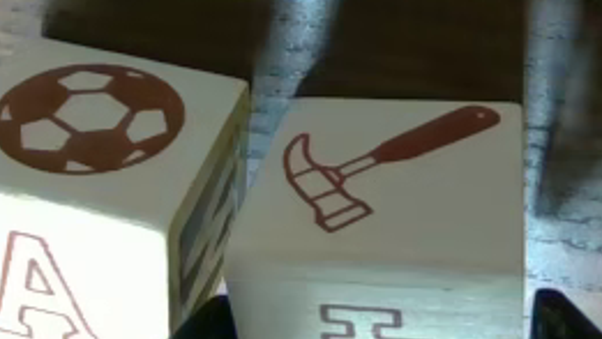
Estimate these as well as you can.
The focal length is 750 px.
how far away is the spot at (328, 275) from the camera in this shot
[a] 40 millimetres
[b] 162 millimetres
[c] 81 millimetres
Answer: c
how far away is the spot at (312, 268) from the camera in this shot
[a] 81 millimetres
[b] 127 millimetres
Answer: a
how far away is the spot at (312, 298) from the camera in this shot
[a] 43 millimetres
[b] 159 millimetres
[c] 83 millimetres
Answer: c
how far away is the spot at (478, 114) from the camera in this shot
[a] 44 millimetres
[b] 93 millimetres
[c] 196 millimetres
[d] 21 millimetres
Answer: b
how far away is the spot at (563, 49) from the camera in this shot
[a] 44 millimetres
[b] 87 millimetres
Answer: b
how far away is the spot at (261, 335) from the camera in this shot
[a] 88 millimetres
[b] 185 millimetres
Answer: a
